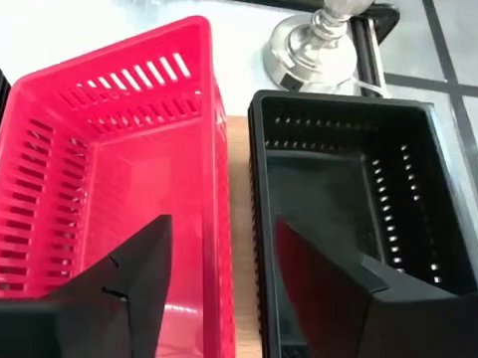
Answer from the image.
> How far is the red basket at x=115, y=189 from my fingertips, in millimetres? Number only.
128
